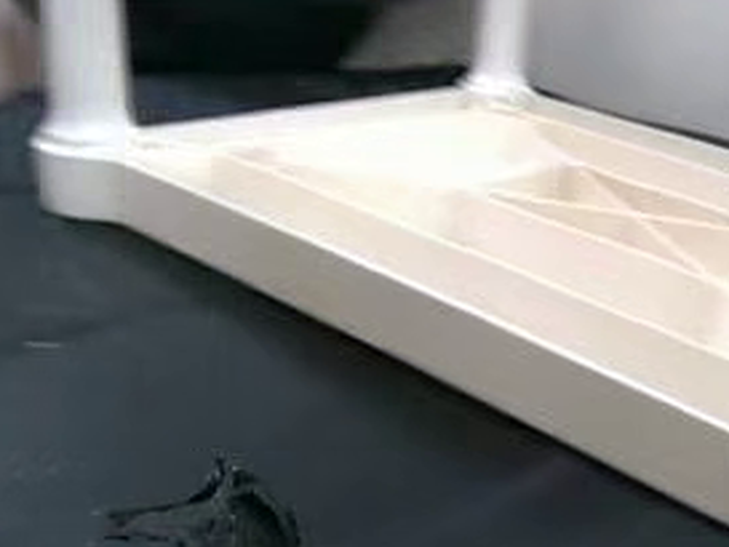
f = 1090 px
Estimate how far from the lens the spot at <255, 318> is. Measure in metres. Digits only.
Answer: 0.453
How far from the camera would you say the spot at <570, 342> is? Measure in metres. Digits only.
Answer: 0.375
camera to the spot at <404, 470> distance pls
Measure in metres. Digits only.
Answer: 0.347
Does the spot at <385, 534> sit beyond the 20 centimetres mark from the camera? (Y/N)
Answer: Y
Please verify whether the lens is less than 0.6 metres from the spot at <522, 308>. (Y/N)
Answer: Y
